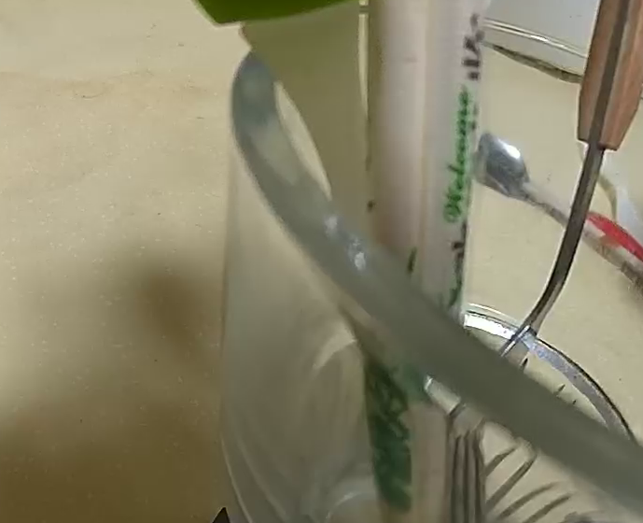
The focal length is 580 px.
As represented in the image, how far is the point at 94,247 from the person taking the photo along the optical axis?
186 mm

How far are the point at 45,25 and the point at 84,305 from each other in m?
0.270

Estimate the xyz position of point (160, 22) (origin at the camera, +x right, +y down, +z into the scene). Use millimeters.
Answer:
(-112, -163, 356)

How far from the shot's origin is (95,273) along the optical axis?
6.99 inches

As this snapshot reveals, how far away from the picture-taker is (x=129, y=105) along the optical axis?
0.263 meters

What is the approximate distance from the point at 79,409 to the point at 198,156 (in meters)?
0.127

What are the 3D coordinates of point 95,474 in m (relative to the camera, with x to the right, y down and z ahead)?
(-0.057, 0.049, 0.126)

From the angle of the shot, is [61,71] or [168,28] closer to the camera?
[61,71]

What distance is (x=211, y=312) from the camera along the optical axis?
0.173m

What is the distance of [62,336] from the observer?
0.156 meters

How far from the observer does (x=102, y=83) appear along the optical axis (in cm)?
27.8

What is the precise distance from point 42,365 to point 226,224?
0.084 meters

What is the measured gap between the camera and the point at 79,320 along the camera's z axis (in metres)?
0.162

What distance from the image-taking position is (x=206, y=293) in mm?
179

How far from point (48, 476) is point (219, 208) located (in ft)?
0.383

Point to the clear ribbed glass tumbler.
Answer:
[528,486]

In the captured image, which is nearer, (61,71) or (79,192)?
(79,192)

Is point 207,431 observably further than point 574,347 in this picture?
No

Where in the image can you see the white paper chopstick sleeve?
(444, 112)
